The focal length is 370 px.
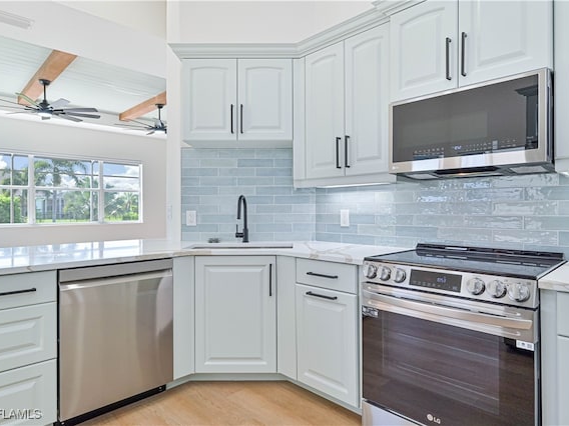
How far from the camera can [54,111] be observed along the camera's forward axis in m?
5.10

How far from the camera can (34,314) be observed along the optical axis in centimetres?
180

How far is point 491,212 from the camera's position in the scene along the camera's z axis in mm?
2030

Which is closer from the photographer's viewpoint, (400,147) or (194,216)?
(400,147)

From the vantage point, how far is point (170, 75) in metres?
3.12

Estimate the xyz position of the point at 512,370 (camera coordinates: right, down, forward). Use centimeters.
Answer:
(88, 61, 142)

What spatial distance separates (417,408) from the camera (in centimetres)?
170

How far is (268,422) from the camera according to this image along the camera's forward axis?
2.04 metres

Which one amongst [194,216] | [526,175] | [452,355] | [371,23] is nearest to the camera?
[452,355]

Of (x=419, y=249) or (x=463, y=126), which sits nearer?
(x=463, y=126)

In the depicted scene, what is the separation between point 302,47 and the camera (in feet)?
8.51

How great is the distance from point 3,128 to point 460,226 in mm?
7080

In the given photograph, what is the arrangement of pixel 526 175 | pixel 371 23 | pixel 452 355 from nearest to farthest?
pixel 452 355
pixel 526 175
pixel 371 23

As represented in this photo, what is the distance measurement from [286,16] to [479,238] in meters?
2.28

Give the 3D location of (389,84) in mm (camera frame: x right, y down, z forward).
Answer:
(604, -742, 2147)

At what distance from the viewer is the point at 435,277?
64.1 inches

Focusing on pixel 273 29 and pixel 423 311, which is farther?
pixel 273 29

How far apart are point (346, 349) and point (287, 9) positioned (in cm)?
263

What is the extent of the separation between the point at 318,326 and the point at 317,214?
1015 mm

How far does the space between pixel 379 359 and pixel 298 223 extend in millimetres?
1320

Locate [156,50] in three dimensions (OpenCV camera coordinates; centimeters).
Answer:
(-131, -167, 387)

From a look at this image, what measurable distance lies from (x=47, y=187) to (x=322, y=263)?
6.55 meters

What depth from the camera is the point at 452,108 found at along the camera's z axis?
1834 millimetres
